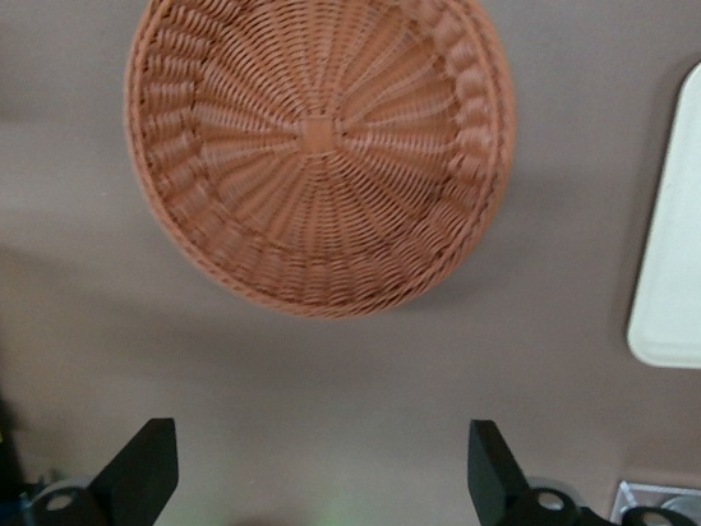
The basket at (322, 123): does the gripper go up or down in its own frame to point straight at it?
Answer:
up
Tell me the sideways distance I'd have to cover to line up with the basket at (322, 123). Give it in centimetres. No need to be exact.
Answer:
left 2
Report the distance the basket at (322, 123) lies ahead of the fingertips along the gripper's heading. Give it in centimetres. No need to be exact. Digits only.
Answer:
26
